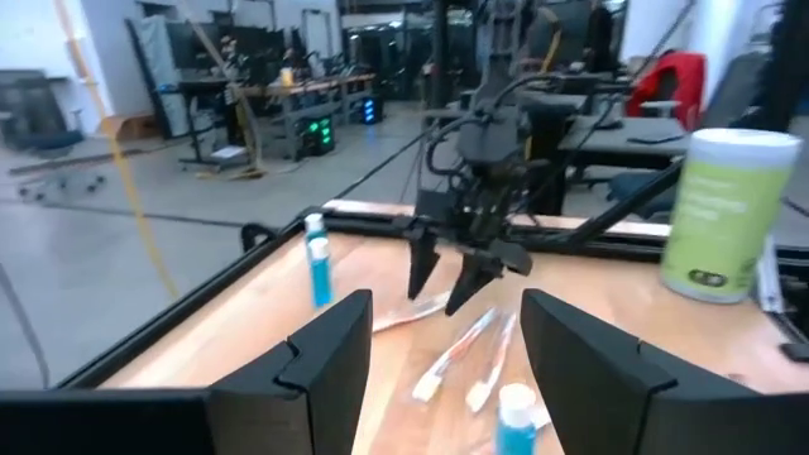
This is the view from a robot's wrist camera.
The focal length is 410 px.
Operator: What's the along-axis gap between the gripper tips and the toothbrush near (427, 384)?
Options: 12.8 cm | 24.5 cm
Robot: 24.5 cm
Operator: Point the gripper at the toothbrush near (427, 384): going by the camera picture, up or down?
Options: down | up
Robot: down
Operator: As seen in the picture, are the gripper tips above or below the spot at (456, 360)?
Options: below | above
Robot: above
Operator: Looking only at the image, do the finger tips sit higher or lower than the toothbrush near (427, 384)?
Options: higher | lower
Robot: higher
